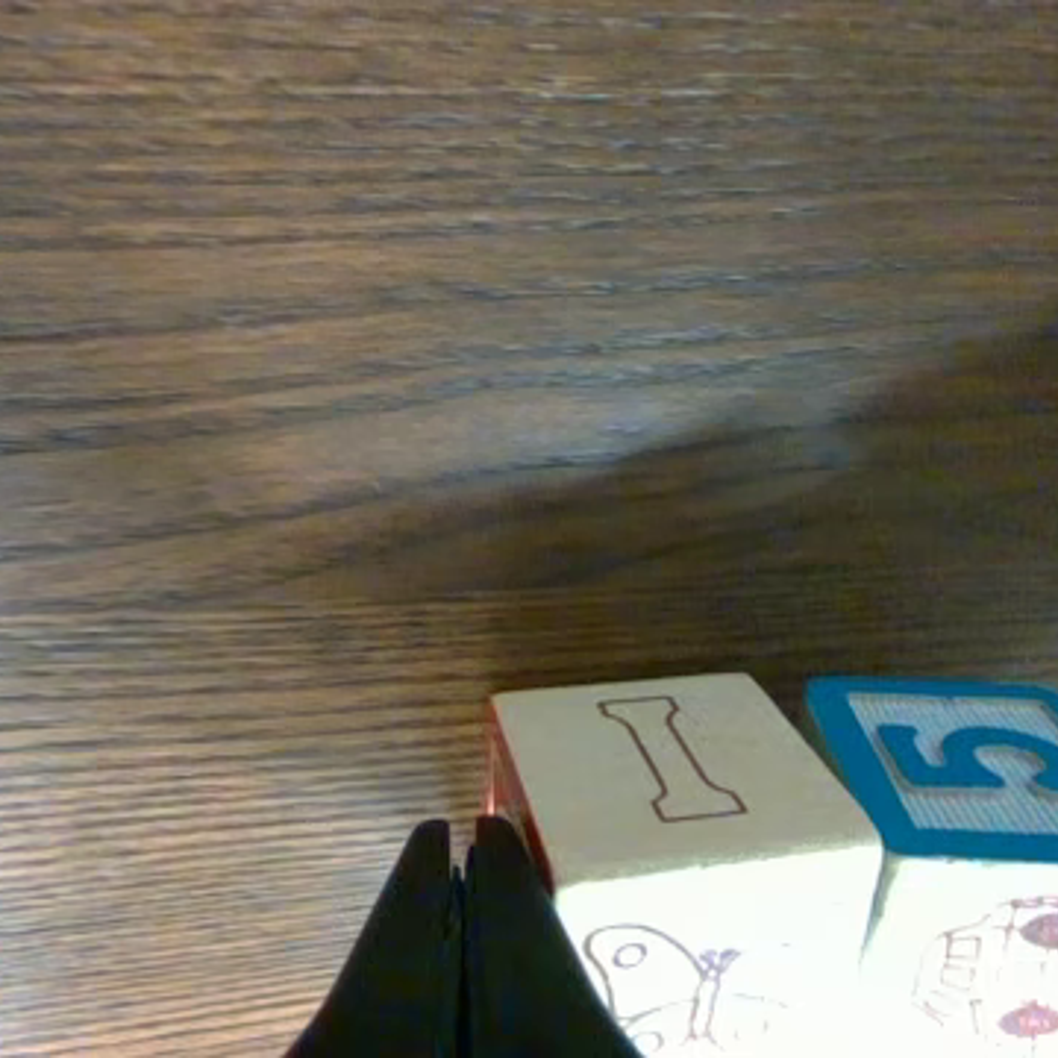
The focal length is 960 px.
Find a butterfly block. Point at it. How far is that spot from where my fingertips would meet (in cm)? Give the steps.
Where the fingertips would meet: at (467, 868), depth ≈ 9.5 cm
Butterfly block: at (686, 812), depth ≈ 8.6 cm
Ahead = object depth − fingertip depth = 8.6 − 9.5 = -0.9 cm
Right of the fingertips ≈ 2.0 cm
Down from the fingertips ≈ -0.8 cm
Distance = √(ahead² + right² + down²) = √((-0.9)² + 2.0² + (-0.8)²) = 2.3 cm
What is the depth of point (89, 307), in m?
0.081
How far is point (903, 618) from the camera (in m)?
0.117
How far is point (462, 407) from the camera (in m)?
0.093
